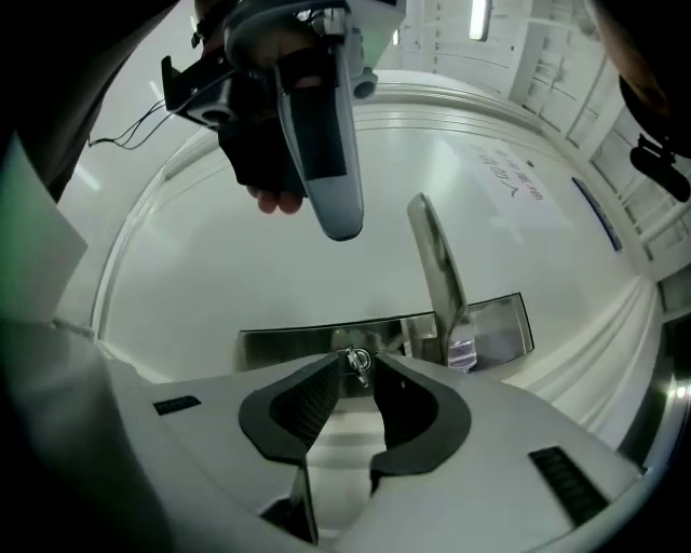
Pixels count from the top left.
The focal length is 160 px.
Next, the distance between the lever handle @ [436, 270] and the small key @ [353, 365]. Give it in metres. 0.104 metres
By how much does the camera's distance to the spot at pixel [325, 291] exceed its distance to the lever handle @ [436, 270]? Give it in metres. 0.072 metres
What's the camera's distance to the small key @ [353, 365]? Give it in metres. 0.134 metres
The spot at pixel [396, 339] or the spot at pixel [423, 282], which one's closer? the spot at pixel [396, 339]
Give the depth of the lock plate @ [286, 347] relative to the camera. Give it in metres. 0.147 metres
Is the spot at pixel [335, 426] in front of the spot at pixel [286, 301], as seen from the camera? yes
